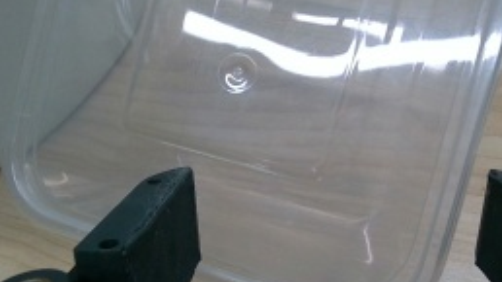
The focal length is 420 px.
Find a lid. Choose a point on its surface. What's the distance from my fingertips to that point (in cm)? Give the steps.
Where the fingertips would meet: at (336, 207), depth: about 11.2 cm
Lid: at (298, 80), depth: about 20.1 cm
Ahead = object depth - fingertip depth = 20.1 - 11.2 = 8.9 cm
Right of the fingertips: about -1.1 cm
Down from the fingertips: about -5.5 cm
Total distance = sqrt(ahead^2 + right^2 + down^2) = sqrt(8.9^2 + (-1.1)^2 + (-5.5)^2) = 10.5 cm
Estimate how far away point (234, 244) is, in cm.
15.2
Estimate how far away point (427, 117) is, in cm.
19.0
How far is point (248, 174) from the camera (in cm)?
17.1
